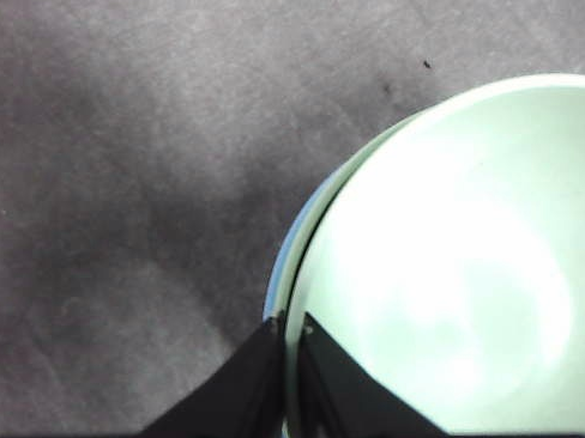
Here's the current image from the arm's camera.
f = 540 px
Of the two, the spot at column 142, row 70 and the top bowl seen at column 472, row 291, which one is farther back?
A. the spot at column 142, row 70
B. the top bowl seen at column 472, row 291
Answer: A
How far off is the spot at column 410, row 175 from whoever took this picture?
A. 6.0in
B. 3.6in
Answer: A
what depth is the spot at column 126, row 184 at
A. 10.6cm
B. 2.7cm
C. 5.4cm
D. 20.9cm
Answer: D
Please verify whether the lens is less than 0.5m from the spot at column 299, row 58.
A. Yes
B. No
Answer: A
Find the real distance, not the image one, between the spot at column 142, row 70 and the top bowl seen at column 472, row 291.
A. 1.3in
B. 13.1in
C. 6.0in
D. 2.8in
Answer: C
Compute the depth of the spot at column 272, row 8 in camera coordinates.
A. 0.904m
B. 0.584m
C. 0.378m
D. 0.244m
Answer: D
